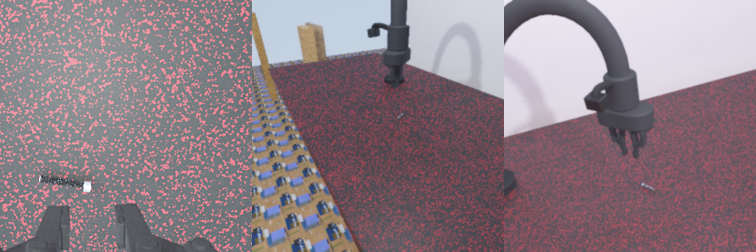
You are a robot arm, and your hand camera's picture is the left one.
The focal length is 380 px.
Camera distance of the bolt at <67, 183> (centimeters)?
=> 23.4 cm from the camera.
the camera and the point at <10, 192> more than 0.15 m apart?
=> Yes
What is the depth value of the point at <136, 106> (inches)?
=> 9.1 in from the camera.
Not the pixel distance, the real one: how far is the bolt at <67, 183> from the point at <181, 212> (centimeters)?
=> That's roughly 7.3 cm.
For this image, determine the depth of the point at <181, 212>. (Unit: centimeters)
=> Looks like 24.9 cm.
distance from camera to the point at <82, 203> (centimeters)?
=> The depth is 24.3 cm.
